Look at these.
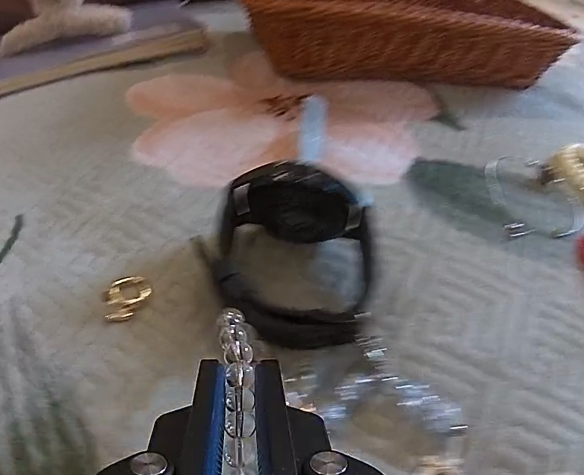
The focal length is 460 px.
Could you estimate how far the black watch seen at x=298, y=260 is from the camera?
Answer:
Around 19 cm.
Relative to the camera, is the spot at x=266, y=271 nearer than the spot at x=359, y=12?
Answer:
Yes.
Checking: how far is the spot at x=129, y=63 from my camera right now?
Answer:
Around 35 cm.
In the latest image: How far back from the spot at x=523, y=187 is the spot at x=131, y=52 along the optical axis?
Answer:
Around 11 cm.
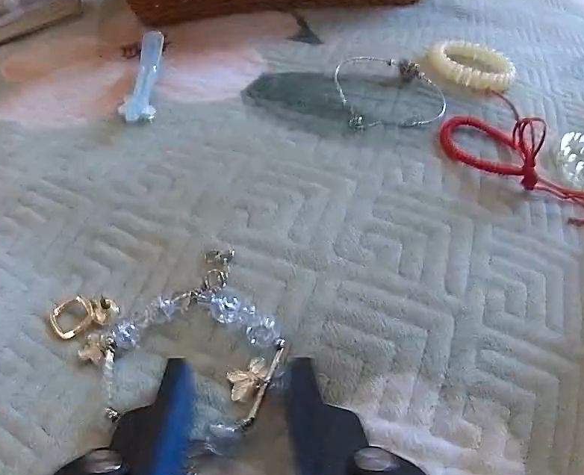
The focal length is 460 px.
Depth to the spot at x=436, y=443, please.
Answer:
Around 11 cm.
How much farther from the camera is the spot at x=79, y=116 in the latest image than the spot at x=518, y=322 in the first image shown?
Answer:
5 cm.
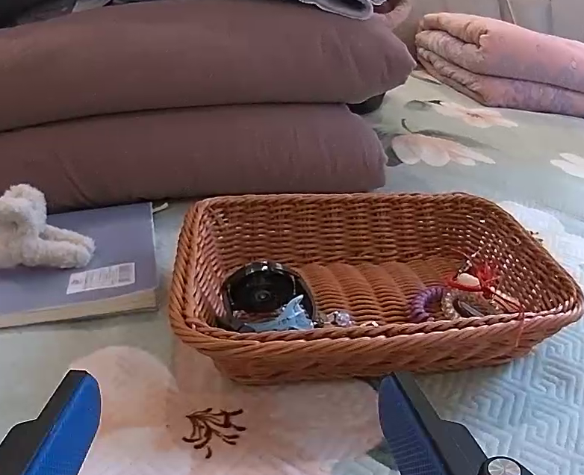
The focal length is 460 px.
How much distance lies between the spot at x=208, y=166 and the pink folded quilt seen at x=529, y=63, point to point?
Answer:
Around 98 cm.
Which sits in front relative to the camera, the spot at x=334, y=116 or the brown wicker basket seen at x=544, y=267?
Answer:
The brown wicker basket seen at x=544, y=267.
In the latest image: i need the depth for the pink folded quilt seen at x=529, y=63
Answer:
Around 104 cm.
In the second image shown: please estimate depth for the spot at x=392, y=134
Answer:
Around 20 cm.
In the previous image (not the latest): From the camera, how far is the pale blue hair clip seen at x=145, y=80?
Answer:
Around 22 cm.
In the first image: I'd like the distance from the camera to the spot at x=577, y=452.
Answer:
Around 13 cm.
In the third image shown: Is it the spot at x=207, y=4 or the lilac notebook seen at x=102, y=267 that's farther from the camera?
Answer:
The spot at x=207, y=4.
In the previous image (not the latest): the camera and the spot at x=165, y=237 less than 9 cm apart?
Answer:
No.
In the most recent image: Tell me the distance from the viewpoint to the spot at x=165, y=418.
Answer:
Around 27 cm.
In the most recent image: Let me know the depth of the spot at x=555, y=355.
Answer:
Around 32 cm.
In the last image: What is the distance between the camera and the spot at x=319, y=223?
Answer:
Around 41 cm.
